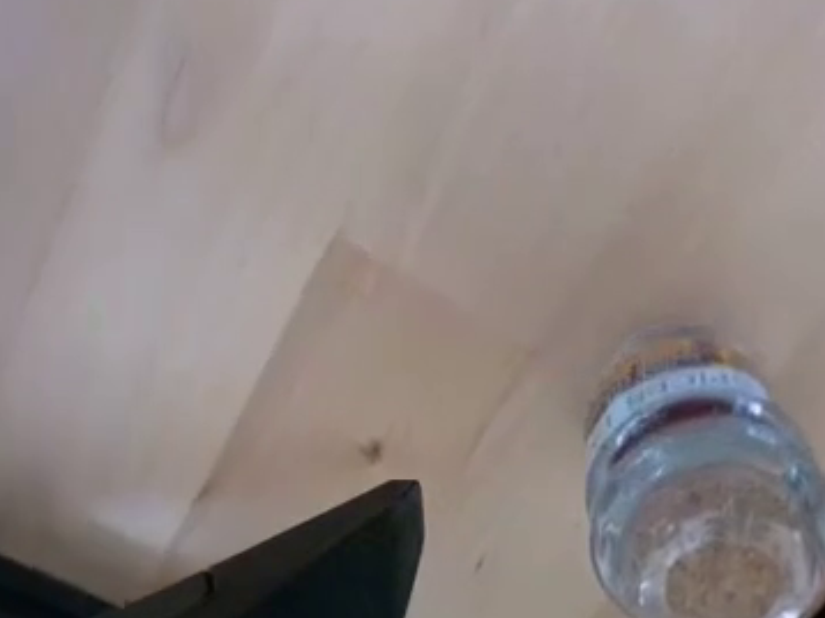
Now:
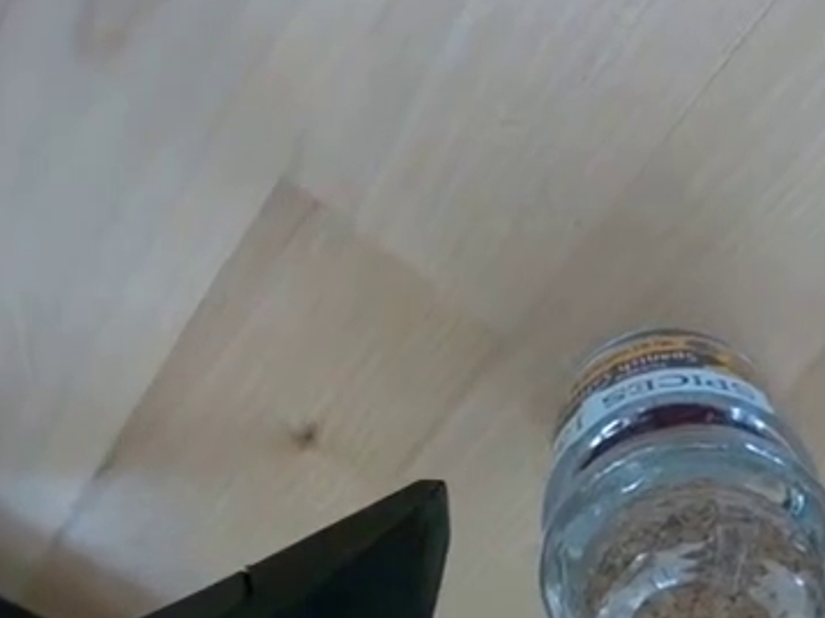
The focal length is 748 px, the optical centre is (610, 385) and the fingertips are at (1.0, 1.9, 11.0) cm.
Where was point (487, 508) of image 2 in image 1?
[534, 497]
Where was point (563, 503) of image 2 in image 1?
[603, 491]
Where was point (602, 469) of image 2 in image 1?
[633, 460]
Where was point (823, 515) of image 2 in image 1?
[814, 481]
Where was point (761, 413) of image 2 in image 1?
[758, 400]
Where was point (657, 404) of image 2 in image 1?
[672, 402]
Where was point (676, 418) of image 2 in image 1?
[688, 413]
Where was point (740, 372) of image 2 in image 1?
[739, 365]
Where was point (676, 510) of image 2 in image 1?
[695, 487]
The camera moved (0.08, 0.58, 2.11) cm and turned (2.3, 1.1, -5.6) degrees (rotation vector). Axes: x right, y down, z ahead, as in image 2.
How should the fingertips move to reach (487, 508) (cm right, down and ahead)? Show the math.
Match in image 1: (534, 497)
Lens distortion: small
Corrected for the turn = (534, 497) rotated by (-2.3, -1.1, 5.6) degrees = (507, 519)
Disparity in x = 507 − 487 = 20 px
Pixels from centre = 507 − 610 = -103 px
Depth = (focal length × move right − pixels from centre × move ahead) / disparity = (748 × 0.08 − (-103) × 2.11) / 20 = (59.84 − (-217.33)) / 20 = 277.17 / 20 = 13.9 cm
Right of the camera = (x − centre x) × depth / focal length = (487 − 610) × 13.9 / 748 = -2.3 cm
Down from the camera = (y − centre y) × depth / focal length = (508 − 385) × 13.9 / 748 = 2.3 cm
Offset = (right, down, depth) − fingertips = (-2.3, 2.3, 13.9) − (1.0, 1.9, 11.0) = (-3.3, 0.4, 2.9) cm
Would the fingertips close on that exact spot? no
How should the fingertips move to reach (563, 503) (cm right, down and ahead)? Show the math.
Match in image 1: (603, 491)
Lens distortion: small
Corrected for the turn = (603, 491) rotated by (-2.3, -1.1, 5.6) degrees = (577, 520)
Disparity in y = 520 − 503 = 17 px
Pixels from centre = 520 − 385 = 135 px
Depth = (focal length × move down − pixels from centre × move ahead) / disparity = (748 × 0.58 − 135 × 2.11) / 17 = (433.84 − 284.85) / 17 = 148.99 / 17 = 8.8 cm
Right of the camera = (x − centre x) × depth / focal length = (563 − 610) × 8.8 / 748 = -0.6 cm
Down from the camera = (y − centre y) × depth / focal length = (503 − 385) × 8.8 / 748 = 1.4 cm
Offset = (right, down, depth) − fingertips = (-0.6, 1.4, 8.8) − (1.0, 1.9, 11.0) = (-1.6, -0.5, -2.2) cm
Would the fingertips close on that exact spot? maybe
